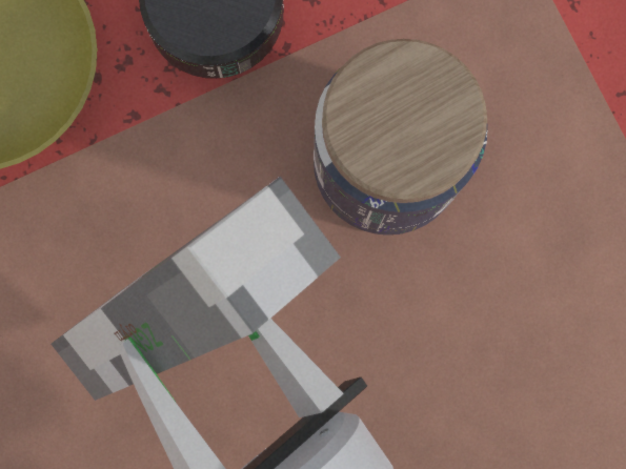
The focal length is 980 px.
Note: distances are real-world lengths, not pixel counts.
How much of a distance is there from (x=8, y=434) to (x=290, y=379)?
21.1 centimetres

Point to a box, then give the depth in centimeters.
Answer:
(203,291), 35.4 centimeters

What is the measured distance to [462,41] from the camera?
0.609m

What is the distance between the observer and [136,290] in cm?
39.6

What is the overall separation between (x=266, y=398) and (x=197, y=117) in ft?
0.574

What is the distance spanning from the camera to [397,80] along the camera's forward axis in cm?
49.1

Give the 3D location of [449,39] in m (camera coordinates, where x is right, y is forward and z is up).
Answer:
(0.084, 0.609, 0.120)

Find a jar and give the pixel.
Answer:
[398, 136]

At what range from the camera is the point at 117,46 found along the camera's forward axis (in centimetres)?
60.7

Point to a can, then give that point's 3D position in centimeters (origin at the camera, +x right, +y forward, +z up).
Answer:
[211, 2], at (-5.9, 57.5, 13.5)

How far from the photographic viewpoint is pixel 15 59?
60.1 cm

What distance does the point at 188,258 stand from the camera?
347 millimetres

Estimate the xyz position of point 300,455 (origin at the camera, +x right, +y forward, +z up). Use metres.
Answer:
(-0.006, 0.431, -0.097)

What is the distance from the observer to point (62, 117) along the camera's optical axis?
0.582m

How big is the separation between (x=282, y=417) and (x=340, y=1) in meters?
0.257

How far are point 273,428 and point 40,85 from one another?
0.823 feet

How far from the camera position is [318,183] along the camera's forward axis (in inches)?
22.76
